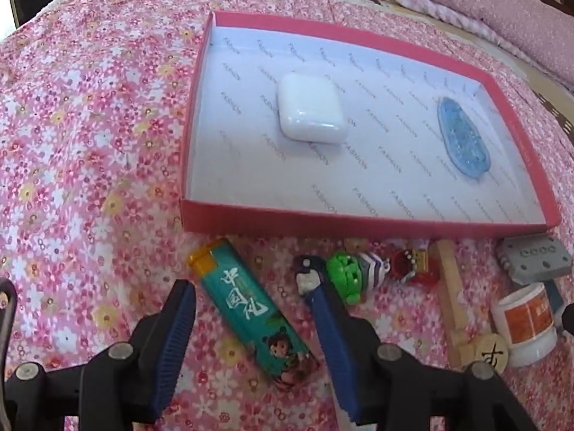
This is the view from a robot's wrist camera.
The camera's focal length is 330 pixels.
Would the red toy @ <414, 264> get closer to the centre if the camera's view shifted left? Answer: no
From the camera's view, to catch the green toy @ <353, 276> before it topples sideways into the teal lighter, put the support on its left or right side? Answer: left
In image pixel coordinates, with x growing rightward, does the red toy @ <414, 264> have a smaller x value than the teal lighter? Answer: no
